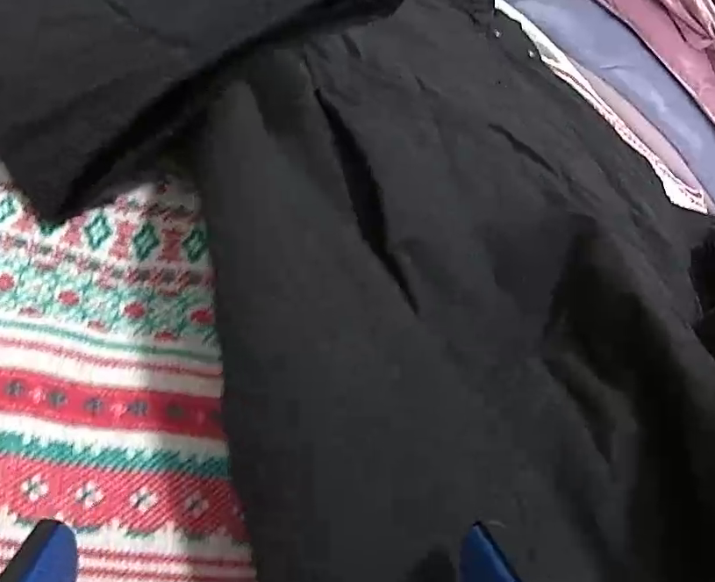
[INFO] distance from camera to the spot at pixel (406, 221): 23 cm
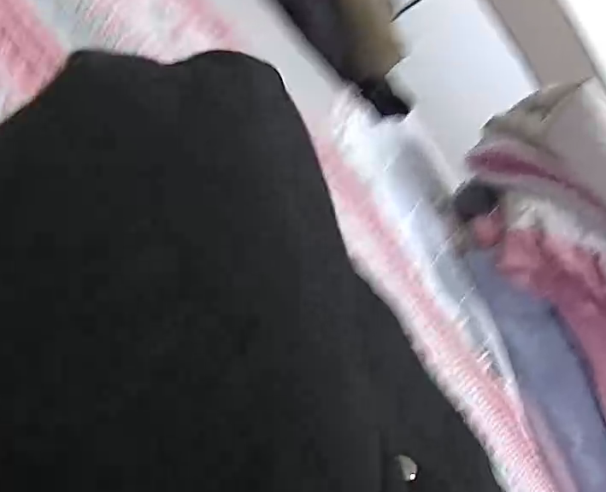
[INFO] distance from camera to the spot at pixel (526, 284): 77 cm
